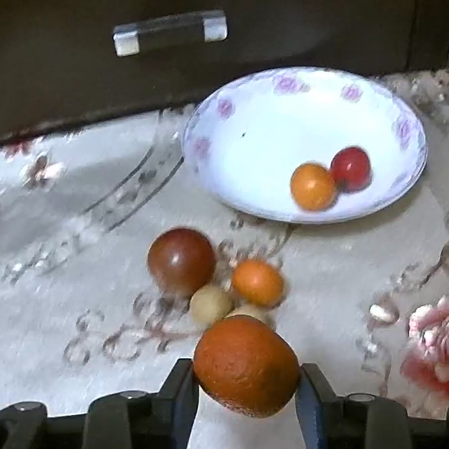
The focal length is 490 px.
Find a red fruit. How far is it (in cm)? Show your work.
Pixel: (349, 167)
Edges: (344, 148), (358, 190)
Size in pixels = √((358 − 344)² + (190 − 148)²) = 44 px
Physical size ≈ 3.1 cm
Depth = focal length × physical size / size in pixels = 490 × 3.1 / 44 = 34.5 cm
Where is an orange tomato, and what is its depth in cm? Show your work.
Pixel: (255, 279)
Edges: (234, 272), (283, 292)
Size in pixels = √((283 − 234)² + (292 − 272)²) = 53 px
Physical size ≈ 3.2 cm
Depth = focal length × physical size / size in pixels = 490 × 3.2 / 53 = 29.6 cm
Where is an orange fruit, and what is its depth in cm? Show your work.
Pixel: (244, 365)
Edges: (201, 336), (291, 396)
Size in pixels = √((291 − 201)² + (396 − 336)²) = 108 px
Physical size ≈ 3.2 cm
Depth = focal length × physical size / size in pixels = 490 × 3.2 / 108 = 14.5 cm
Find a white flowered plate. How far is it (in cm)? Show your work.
Pixel: (266, 123)
Edges: (182, 145), (426, 145)
Size in pixels = 426 − 182 = 244 px
Physical size ≈ 18.1 cm
Depth = focal length × physical size / size in pixels = 490 × 18.1 / 244 = 36.3 cm
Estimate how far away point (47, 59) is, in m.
0.358
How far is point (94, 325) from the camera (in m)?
0.294
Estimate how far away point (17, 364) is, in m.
0.275
